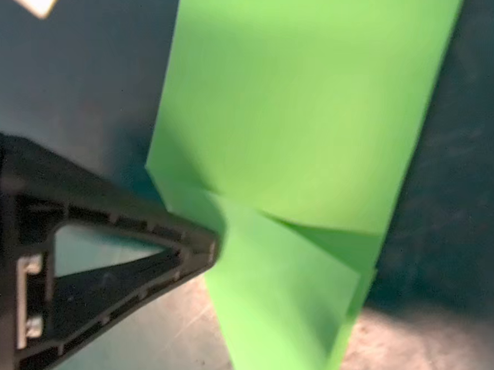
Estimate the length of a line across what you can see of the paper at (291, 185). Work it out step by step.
Actual size ≈ 10.2 cm
Edges: (152, 139), (391, 218)
Apparent size = √((391 − 152)² + (218 − 139)²) = 252 px
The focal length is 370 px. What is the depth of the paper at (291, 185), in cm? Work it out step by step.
Distance from the camera = focal length × actual size ÷ apparent size = 370 × 10.2 ÷ 252 = 15.0 cm
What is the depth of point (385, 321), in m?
0.138
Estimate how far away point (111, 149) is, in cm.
17.2
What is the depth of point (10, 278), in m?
0.100
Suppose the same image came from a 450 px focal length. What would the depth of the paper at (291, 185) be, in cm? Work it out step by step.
Distance from the camera = focal length × actual size ÷ apparent size = 450 × 10.2 ÷ 252 = 18.2 cm
